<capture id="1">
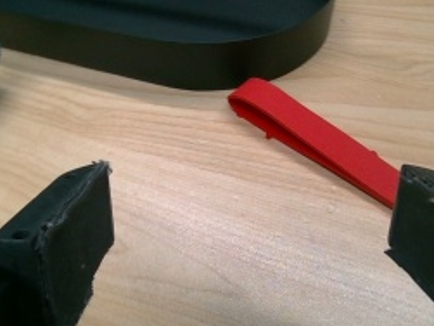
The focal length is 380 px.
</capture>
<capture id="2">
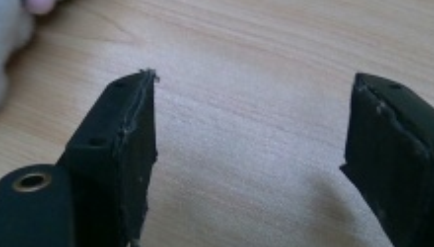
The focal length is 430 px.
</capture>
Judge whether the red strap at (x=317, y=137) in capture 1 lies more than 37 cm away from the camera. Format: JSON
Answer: {"result": false}
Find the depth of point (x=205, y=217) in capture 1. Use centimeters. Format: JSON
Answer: {"result_cm": 15.6}
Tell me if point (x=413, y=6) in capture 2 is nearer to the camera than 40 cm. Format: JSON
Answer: {"result": true}
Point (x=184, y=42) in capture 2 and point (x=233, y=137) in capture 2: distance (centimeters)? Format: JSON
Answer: {"result_cm": 3.8}
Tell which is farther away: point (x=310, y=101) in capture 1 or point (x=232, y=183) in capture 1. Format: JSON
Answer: {"result": "point (x=310, y=101) in capture 1"}
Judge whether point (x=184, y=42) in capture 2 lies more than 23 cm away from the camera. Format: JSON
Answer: {"result": false}
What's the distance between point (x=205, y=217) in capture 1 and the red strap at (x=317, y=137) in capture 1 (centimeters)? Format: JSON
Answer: {"result_cm": 6.1}
